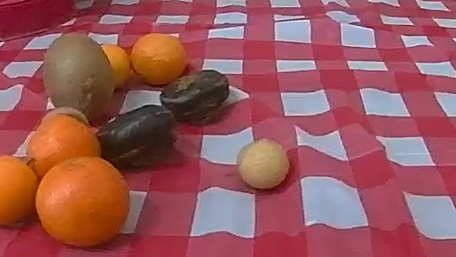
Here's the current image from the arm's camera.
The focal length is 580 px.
<question>A point one quarter of the way from the small yellow fruit seen at [263, 160] toward the dark fruit seen at [133, 139] lies on which side of the small yellow fruit seen at [263, 160], left or right?</question>
<answer>Left</answer>
<question>For someone opposite the camera, to bring the kiwi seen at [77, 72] closer to the small yellow fruit seen at [263, 160], should I say move it to your left or right?</question>
<answer>Left</answer>
<question>Would the NumPy slice img[:, :img.shape[1] // 2] include the kiwi?</question>
<answer>Yes</answer>
<question>If a horizontal line swept up the image from its bottom edge, which would it touch first, the kiwi or the small yellow fruit seen at [263, 160]?</question>
<answer>The small yellow fruit</answer>
